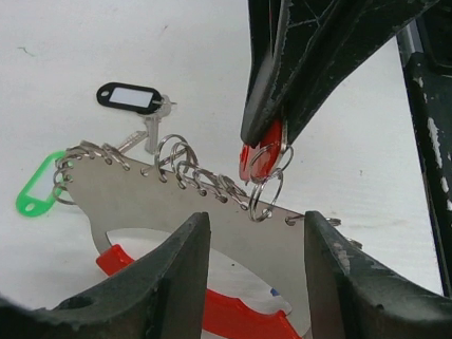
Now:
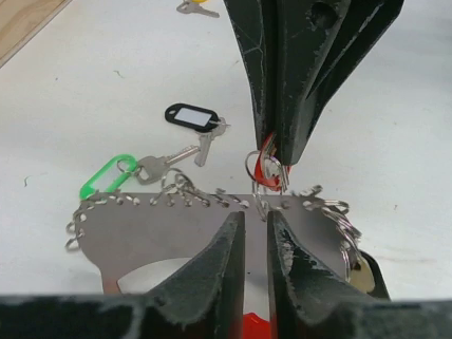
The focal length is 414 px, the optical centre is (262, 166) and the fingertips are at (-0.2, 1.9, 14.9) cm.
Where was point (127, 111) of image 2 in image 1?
[48, 97]
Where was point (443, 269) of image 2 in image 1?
[414, 229]
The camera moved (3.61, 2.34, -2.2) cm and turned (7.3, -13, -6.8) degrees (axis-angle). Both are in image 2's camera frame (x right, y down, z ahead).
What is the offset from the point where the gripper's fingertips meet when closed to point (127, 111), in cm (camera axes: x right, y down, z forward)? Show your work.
Same point in image 1: (48, 97)
Lens distortion: small
Corrected for the turn = (48, 97) rotated by (-7.3, 13, 6.8) degrees = (164, 137)
Shift in x = 164 - 127 = 37 px
Pixels from centre = 164 - 262 = -98 px
Depth = (focal length * move right - pixels from centre * move ahead) / shift = (414 * 3.61 - (-98) * (-2.2)) / 37 = (1494.54 - 215.6) / 37 = 1278.94 / 37 = 34.6 cm
Right of the camera = (x - centre x) * depth / focal length = (127 - 262) * 34.6 / 414 = -11.3 cm
Down from the camera = (y - centre y) * depth / focal length = (111 - 166) * 34.6 / 414 = -4.6 cm
From the fingertips = (right, down, depth) - fingertips = (-11.3, -4.6, 34.6) - (-0.2, 1.9, 14.9) = (-11.1, -6.5, 19.7) cm
Between the fingers? no
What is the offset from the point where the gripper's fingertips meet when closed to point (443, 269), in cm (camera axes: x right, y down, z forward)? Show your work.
Same point in image 1: (414, 229)
Lens distortion: small
Corrected for the turn = (414, 229) rotated by (-7.3, 13, 6.8) degrees = (526, 322)
Shift in x = 526 - 443 = 83 px
Pixels from centre = 526 - 262 = 264 px
Depth = (focal length * move right - pixels from centre * move ahead) / shift = (414 * 3.61 - 264 * (-2.2)) / 83 = (1494.54 - (-580.8)) / 83 = 2075.34 / 83 = 25.0 cm
Right of the camera ~ 11.0 cm
Down from the camera ~ 6.3 cm
From the fingertips = (right, down, depth) - fingertips = (11.0, 6.3, 25.0) - (-0.2, 1.9, 14.9) = (11.2, 4.4, 10.1) cm
Between the fingers? no
